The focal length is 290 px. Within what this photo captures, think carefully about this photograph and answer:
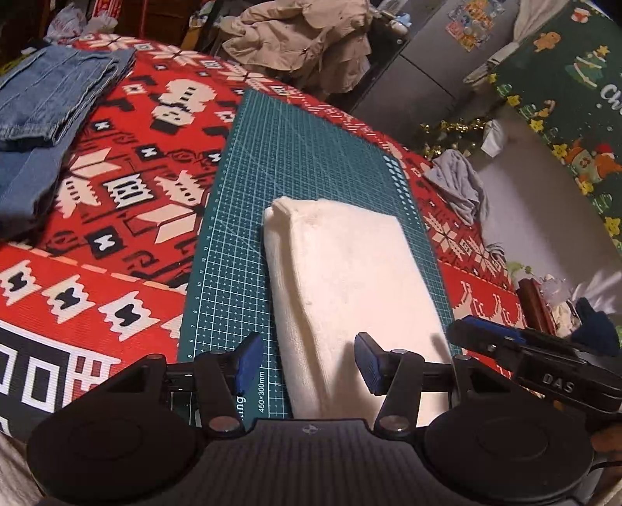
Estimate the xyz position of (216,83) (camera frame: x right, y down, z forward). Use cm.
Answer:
(-13.7, -27.4, 34.2)

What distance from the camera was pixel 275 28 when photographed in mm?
749

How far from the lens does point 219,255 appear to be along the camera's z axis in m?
0.210

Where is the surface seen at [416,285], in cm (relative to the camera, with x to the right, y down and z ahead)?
(9.0, 1.2, 23.4)

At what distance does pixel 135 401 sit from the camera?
58 millimetres

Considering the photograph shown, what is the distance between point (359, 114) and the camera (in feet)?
4.987

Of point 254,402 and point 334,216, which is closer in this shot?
point 254,402

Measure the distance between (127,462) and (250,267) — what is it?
0.608ft

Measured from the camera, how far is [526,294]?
66.2 cm

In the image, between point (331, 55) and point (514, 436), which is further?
point (331, 55)

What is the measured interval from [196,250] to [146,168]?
96 millimetres

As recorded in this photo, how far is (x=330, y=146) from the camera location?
39.2 cm

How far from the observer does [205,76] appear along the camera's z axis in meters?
0.339

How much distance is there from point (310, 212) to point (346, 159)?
0.779ft

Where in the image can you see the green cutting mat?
(296,156)

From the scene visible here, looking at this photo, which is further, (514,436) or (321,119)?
(321,119)

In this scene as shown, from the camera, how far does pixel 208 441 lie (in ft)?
0.178

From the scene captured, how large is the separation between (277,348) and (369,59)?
171.0cm
